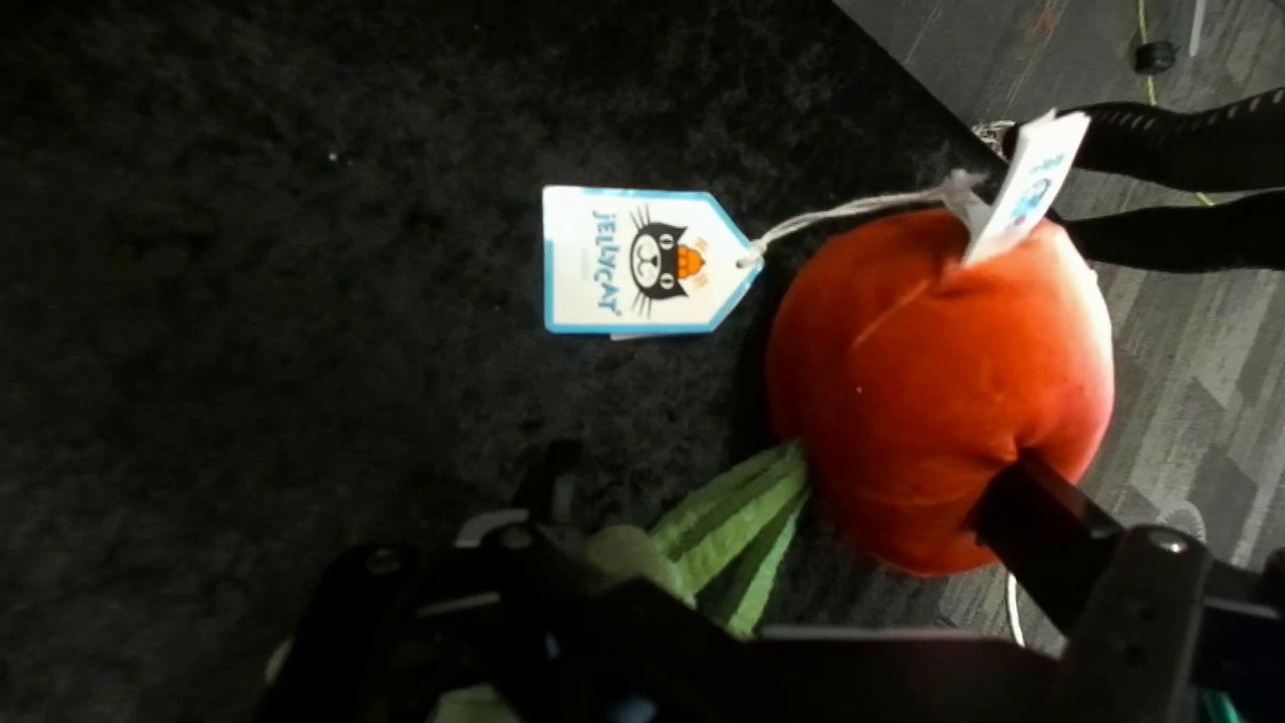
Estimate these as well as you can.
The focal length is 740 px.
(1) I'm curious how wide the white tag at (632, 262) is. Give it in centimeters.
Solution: 3.5
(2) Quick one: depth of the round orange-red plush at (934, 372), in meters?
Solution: 0.149
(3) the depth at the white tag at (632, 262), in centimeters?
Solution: 17.6
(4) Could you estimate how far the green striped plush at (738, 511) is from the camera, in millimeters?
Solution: 179
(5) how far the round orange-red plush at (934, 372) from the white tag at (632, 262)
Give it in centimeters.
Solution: 7.2
